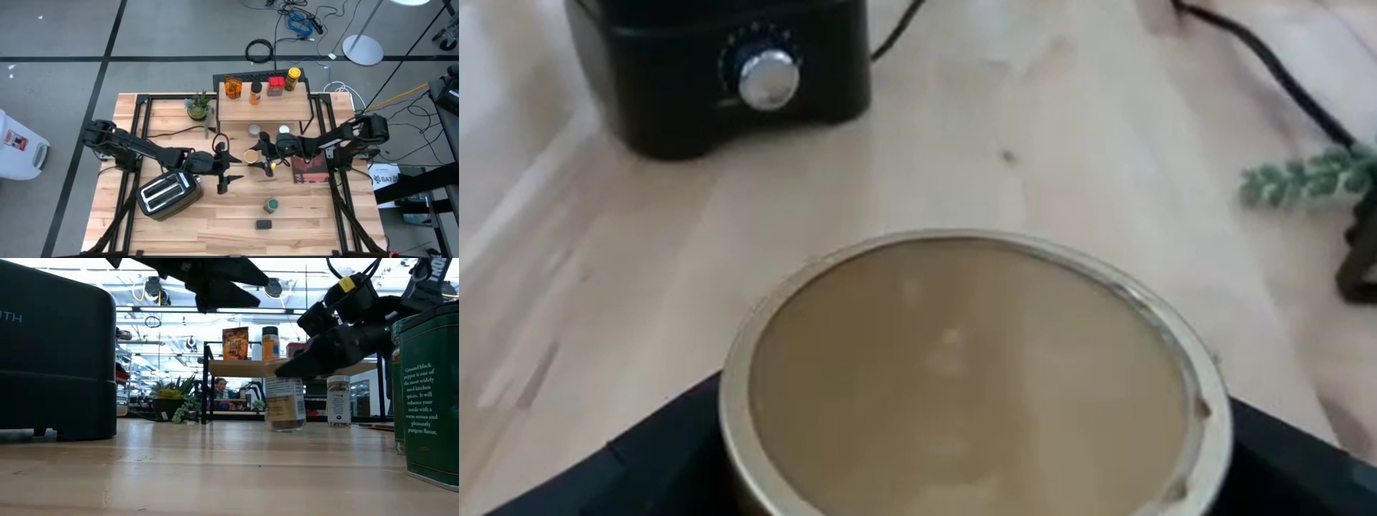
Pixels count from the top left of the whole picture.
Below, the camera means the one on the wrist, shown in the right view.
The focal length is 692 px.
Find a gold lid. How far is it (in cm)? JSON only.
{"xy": [964, 399], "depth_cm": 10.8}
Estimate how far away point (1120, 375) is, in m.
0.092
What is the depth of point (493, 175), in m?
0.304
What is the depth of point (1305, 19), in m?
0.441
